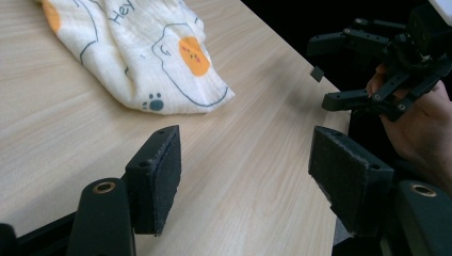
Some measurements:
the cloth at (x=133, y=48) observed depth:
17.6 centimetres
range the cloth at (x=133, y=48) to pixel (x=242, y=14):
28.1 centimetres
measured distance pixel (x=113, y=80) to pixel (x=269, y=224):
15.8 centimetres
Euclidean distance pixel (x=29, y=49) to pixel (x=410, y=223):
22.3 centimetres
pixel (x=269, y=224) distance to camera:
18.0 centimetres
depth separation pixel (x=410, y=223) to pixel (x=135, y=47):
12.3 centimetres
